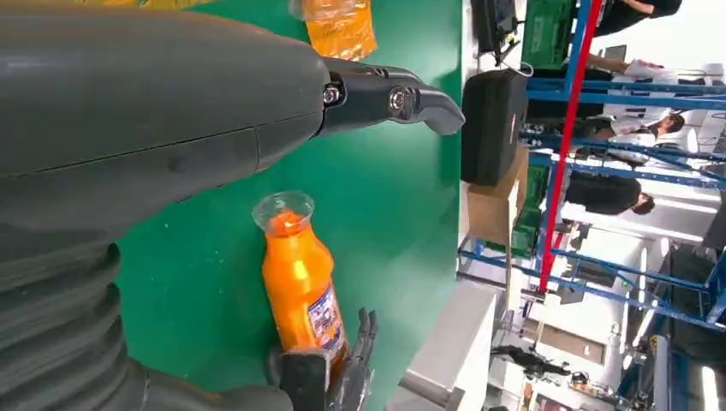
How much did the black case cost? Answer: Can't tell from the photo.
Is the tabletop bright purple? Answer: No, the tabletop is green.
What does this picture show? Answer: A sideways view of a dark robot arm and gripper fingers over a green surface with an orange bottle, with blue metal frames and several people in the background.
How far is it from the bottle at (299, 282) over to the spot at (402, 132)? No need to be exact. Answer: About 33 centimetres
